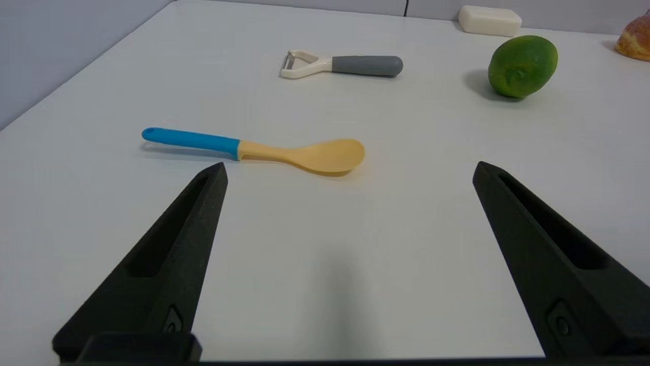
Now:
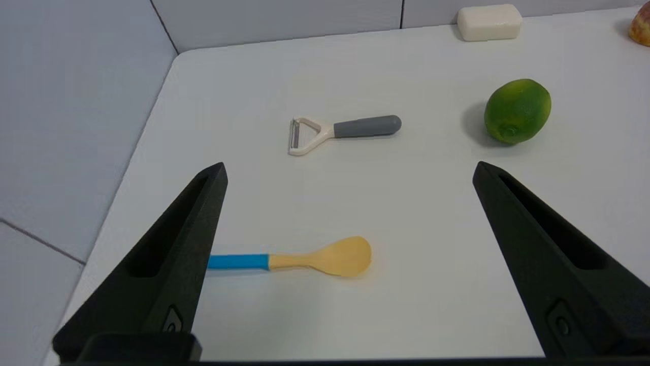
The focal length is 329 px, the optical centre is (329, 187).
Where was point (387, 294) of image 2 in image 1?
[378, 197]
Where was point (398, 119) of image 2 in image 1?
[400, 61]
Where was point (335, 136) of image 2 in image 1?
[332, 70]
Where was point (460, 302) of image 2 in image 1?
[467, 213]
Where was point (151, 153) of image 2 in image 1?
[123, 57]
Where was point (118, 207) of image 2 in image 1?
[66, 90]
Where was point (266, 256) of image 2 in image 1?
[236, 141]
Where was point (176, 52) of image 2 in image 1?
out of view
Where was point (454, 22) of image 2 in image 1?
[455, 19]
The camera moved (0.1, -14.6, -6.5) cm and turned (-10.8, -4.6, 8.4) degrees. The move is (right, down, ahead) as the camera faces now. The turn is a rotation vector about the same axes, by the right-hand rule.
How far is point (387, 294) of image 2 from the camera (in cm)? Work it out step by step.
In image 1: (378, 197)
Lens distortion: small
With the camera's turn undone = (378, 197) rotated by (10.8, 4.6, -8.4) degrees = (403, 125)
Shift in y = 125 - 294 = -169 px
Pixels from centre = 125 - 187 = -62 px
Depth = (focal length × move down - pixels from centre × move ahead) / shift = (329 × (-14.6) - (-62) × (-6.5)) / (-169) = (-4803.4 - 403) / (-169) = -5206.4 / (-169) = 30.8 cm
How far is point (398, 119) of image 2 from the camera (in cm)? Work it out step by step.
In image 1: (400, 61)
Lens distortion: small
With the camera's turn undone = (400, 61) rotated by (10.8, 4.6, -8.4) degrees = (410, -33)
Shift in y = -33 - 119 = -152 px
Pixels from centre = -33 - 187 = -220 px
Depth = (focal length × move down - pixels from centre × move ahead) / shift = (329 × (-14.6) - (-220) × (-6.5)) / (-152) = (-4803.4 - 1430) / (-152) = -6233.4 / (-152) = 41.0 cm
